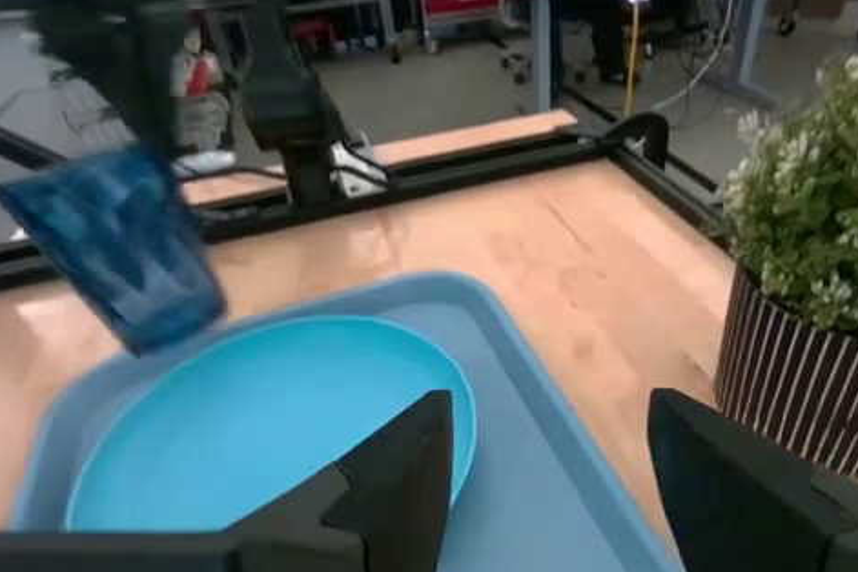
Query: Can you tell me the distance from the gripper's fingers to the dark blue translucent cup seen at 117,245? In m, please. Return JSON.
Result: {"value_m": 0.336}
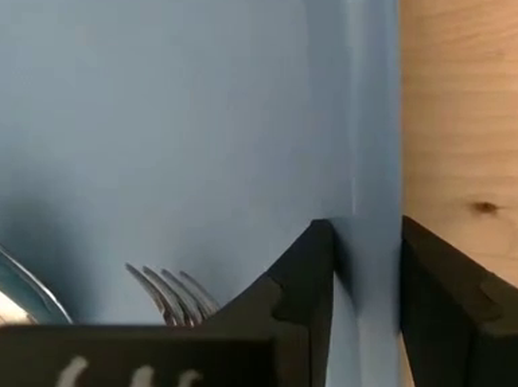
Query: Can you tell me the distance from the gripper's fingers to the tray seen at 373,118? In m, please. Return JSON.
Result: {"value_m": 0.031}
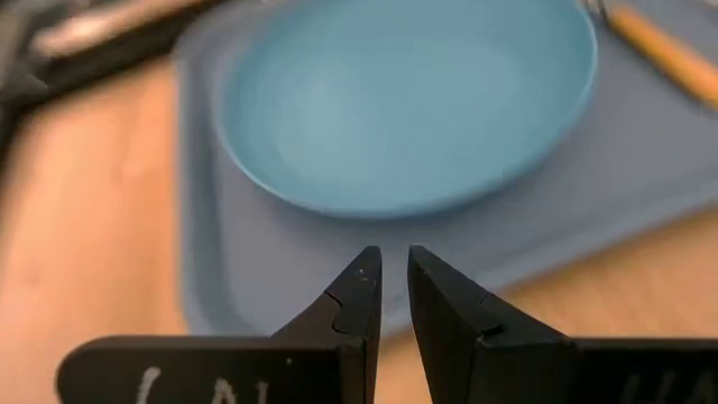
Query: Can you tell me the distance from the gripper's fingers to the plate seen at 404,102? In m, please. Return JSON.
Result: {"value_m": 0.182}
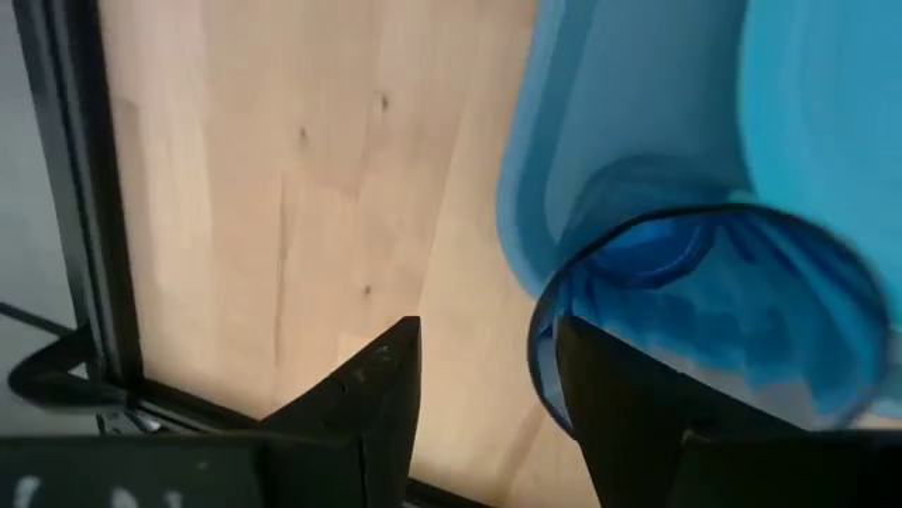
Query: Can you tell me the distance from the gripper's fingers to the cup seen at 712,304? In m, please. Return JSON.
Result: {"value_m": 0.158}
